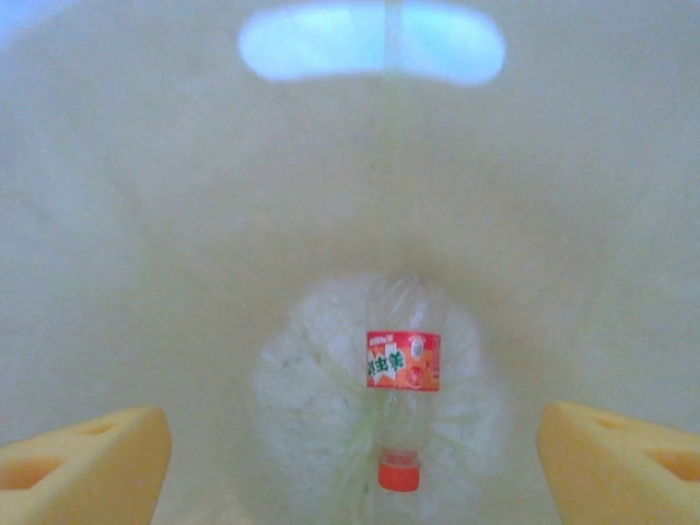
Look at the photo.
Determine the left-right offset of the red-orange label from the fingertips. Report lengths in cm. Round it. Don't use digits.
Right: four centimetres.
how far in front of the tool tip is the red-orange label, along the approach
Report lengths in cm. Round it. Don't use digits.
Eighteen centimetres.
